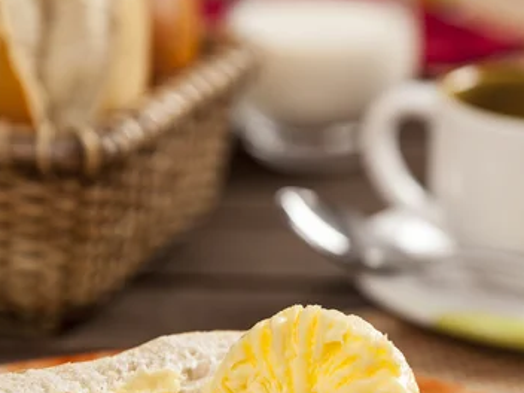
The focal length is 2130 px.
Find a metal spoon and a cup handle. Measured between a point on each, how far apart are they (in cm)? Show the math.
Metal spoon: at (356, 235), depth ~ 79.2 cm
Cup handle: at (390, 148), depth ~ 85.1 cm
Gap in the image plane ~ 4.0 cm
Depth gap = 85.1 - 79.2 = 5.9 cm
Distance = sqrt(gap in the image plane**2 + depth gap**2) = sqrt(4.0**2 + 5.9**2) = 7.1 cm
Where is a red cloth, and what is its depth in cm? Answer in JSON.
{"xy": [438, 33], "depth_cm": 106.3}
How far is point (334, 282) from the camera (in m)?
0.811
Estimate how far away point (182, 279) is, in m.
0.813
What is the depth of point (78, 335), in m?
0.759
